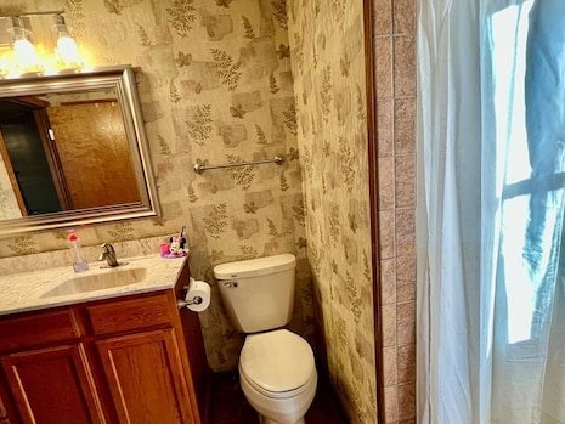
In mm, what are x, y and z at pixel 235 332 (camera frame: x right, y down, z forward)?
(-312, 788, 1864)

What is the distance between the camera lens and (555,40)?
0.94 meters

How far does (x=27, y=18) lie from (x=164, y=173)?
948 millimetres

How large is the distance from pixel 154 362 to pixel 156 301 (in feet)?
0.97

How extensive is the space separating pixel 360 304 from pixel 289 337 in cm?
63

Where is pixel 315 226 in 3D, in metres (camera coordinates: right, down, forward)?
(0.17, 0.09, 1.62)

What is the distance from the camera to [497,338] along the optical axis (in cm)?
106

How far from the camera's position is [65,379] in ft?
3.93

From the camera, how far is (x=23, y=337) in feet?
3.76

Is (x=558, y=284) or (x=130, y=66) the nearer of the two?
(x=558, y=284)

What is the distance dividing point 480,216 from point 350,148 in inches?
18.1

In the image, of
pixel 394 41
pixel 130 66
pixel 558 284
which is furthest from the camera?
pixel 130 66

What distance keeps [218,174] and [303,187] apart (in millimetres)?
503

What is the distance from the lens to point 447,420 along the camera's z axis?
1.01 metres

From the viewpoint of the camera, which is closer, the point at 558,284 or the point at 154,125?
the point at 558,284

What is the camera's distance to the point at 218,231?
177cm

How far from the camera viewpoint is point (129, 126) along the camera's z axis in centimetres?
161

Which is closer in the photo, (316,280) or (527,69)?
(527,69)

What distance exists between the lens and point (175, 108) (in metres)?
1.66

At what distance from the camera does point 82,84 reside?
5.09ft

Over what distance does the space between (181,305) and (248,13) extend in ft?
5.02

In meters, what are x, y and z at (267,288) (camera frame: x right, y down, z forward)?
(-0.09, 0.44, 1.64)

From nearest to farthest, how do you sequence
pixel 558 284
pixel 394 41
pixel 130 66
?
pixel 394 41, pixel 558 284, pixel 130 66
